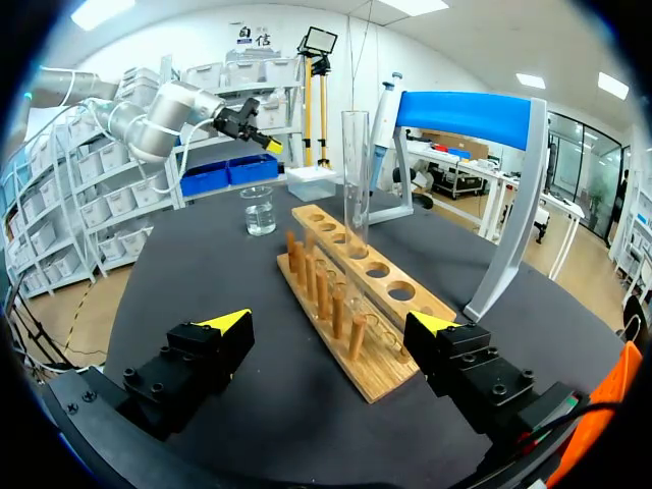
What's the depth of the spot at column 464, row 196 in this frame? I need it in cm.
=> 302.4 centimetres
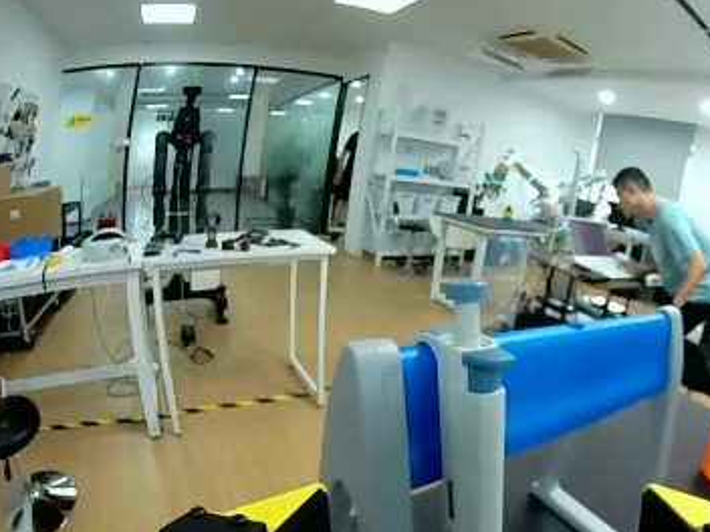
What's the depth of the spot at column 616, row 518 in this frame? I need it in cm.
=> 36.4 centimetres
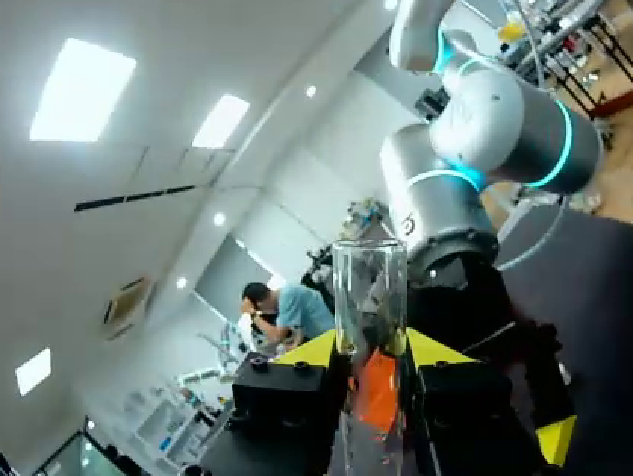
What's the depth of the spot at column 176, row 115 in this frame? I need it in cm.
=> 236.1 centimetres
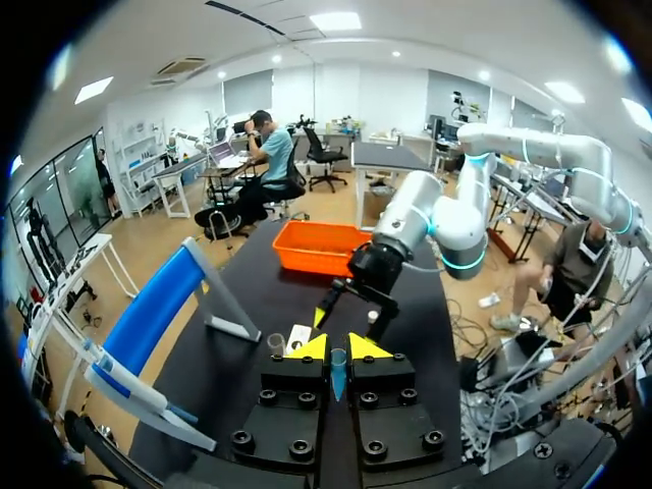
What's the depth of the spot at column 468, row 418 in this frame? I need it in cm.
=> 71.8 centimetres
